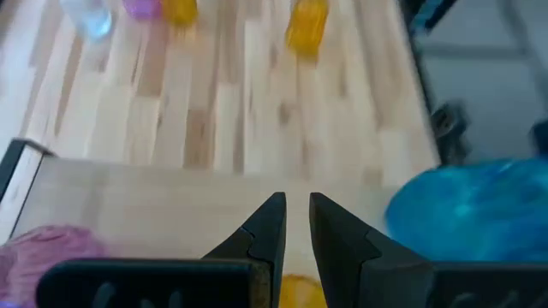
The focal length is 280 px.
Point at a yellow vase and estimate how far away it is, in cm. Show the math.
Pixel: (306, 29)
Edge pixels: (290, 21), (323, 30)
Span in pixels = √((323 - 290)² + (30 - 21)²) = 34 px
True span ≈ 5.8 cm
Depth = focal length × true span / span in pixels = 280 × 5.8 / 34 = 47.8 cm
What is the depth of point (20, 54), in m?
0.435
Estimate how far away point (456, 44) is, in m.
1.791
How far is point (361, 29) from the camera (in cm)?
54.3
